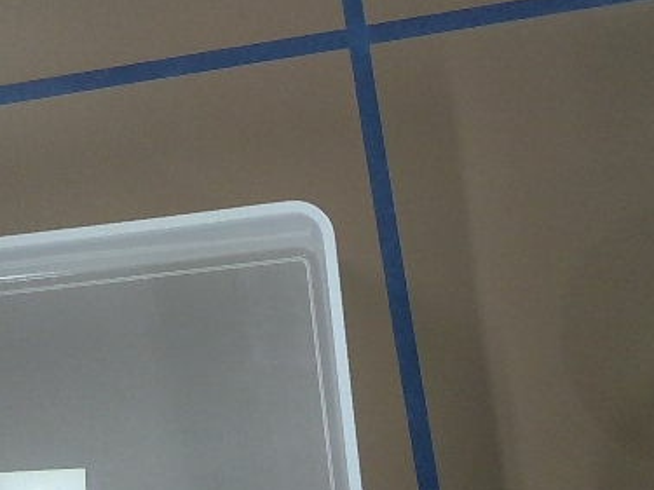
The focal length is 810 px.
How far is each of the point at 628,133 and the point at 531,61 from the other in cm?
5.9

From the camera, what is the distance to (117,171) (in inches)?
15.88

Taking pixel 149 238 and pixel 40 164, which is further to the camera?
pixel 40 164

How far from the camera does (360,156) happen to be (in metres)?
0.401

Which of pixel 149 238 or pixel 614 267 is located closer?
pixel 149 238

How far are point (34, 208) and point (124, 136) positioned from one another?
0.191ft

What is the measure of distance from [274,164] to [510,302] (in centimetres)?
13.3

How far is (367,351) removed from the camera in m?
0.395

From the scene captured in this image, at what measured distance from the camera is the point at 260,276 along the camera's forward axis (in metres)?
0.398

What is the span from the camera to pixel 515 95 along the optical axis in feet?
1.312

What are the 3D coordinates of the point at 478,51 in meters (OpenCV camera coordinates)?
(0.075, -0.096, 0.402)

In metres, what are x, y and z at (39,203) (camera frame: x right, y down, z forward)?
(-0.145, -0.021, 0.403)

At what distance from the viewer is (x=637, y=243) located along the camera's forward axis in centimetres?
39.4

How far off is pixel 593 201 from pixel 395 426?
0.477 ft

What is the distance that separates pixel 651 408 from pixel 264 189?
213mm

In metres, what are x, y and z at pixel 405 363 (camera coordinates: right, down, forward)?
(0.038, 0.057, 0.393)

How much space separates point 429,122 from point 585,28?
0.089 m

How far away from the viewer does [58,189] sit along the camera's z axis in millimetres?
404

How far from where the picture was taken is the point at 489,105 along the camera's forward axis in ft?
1.312

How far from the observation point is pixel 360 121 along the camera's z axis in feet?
1.318

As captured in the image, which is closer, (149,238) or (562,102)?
(149,238)
